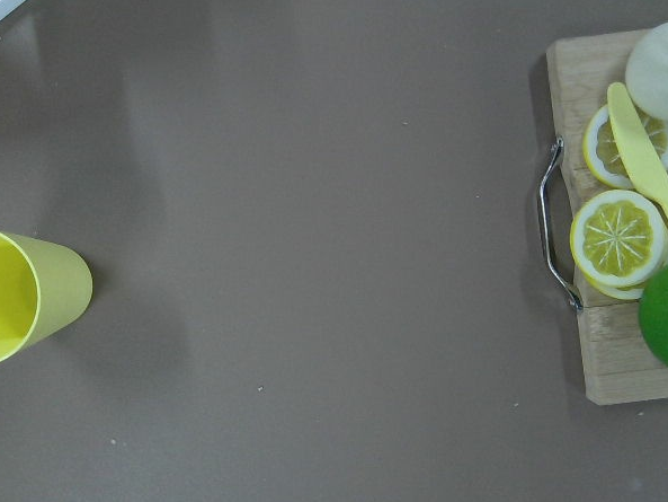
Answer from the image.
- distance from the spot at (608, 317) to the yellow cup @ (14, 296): 0.392 m.
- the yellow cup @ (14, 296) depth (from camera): 0.350 m.
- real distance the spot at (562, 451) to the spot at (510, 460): 0.035 m.
